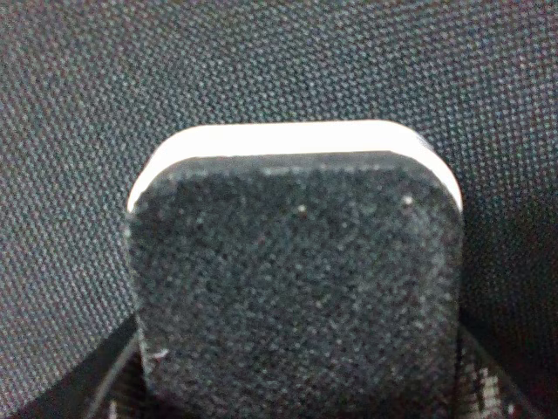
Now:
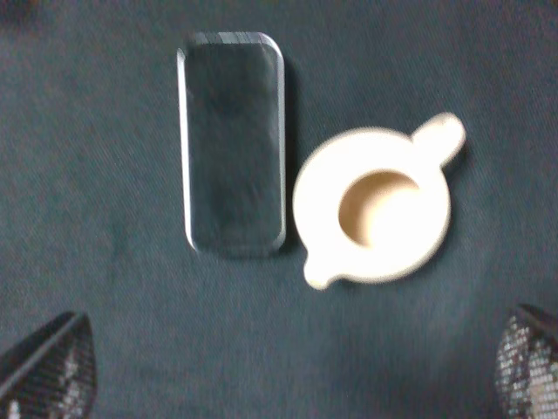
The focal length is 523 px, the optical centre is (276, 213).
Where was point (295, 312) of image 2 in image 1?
out of view
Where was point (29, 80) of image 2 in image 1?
out of view
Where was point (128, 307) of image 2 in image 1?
out of view
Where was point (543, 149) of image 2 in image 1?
out of view
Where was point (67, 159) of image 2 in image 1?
out of view
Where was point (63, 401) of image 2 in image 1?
on the gripper
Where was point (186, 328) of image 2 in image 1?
out of view
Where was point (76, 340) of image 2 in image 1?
on the gripper
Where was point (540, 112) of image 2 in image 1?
out of view
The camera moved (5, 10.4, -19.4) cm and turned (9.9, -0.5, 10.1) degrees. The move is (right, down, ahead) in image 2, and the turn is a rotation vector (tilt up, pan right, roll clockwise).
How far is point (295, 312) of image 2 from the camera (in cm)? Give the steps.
Same point in image 1: out of view, so can't triangulate
Depth by eye ≈ 33.9 cm
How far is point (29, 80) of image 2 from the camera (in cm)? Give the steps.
Same point in image 1: out of view, so can't triangulate
Depth by eye ≈ 31.5 cm
